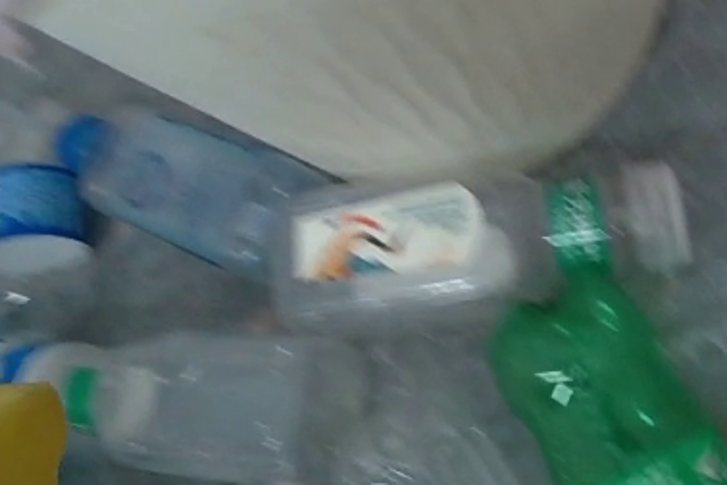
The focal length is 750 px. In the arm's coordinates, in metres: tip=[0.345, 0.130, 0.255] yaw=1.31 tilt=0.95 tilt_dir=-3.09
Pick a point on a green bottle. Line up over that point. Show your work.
Green bottle: at (637, 457)
Going straight down, the gripper lands at: (655, 458)
Error right in the picture ~ -0.005 m
Error up in the picture ~ 0.001 m
Picture right, in the arm's axes = (cos(yaw), sin(yaw)) = (cos(1.31), sin(1.31)) = (0.258, 0.966)
Picture up, in the arm's axes = (-sin(yaw), cos(yaw)) = (-0.966, 0.258)
Move = error right * picture right + error up * picture up = -0.005 * (0.258, 0.966) + 0.001 * (-0.966, 0.258) = (-0.002, -0.005) m
Target = tip + move = (0.345, 0.130) + (-0.002, -0.005) = (0.343, 0.125) m
Distance to move = sqrt((-0.002)**2 + (-0.005)**2) = 0.005 m
Lined up already (within 0.02 m)? 0.005 < 0.02, so yes
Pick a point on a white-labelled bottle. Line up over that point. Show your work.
White-labelled bottle: at (399, 243)
Going straight down, the gripper lands at: (655, 458)
Error right in the picture ~ -0.087 m
Error up in the picture ~ 0.077 m
Picture right, in the arm's axes = (cos(yaw), sin(yaw)) = (cos(1.31), sin(1.31)) = (0.258, 0.966)
Picture up, in the arm's axes = (-sin(yaw), cos(yaw)) = (-0.966, 0.258)
Move = error right * picture right + error up * picture up = -0.087 * (0.258, 0.966) + 0.077 * (-0.966, 0.258) = (-0.097, -0.064) m
Target = tip + move = (0.345, 0.130) + (-0.097, -0.064) = (0.248, 0.066) m
Distance to move = sqrt((-0.097)**2 + (-0.064)**2) = 0.116 m
Lined up already (within 0.02 m)? 0.116 >= 0.02, so no
